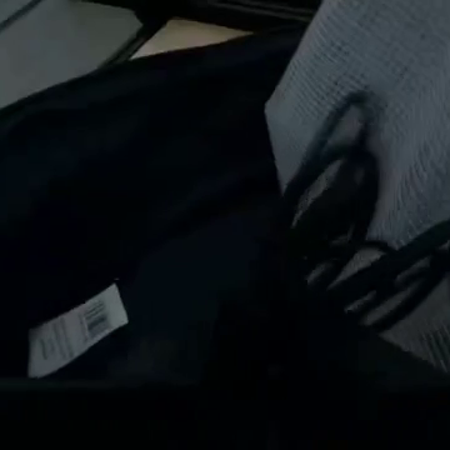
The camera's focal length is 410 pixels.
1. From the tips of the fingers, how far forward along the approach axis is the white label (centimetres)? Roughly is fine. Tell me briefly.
Along the tool axis, the white label sits beyond the tool tip by 8 centimeters.
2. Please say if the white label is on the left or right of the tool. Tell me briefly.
To center on the white label, the arm must translate left.
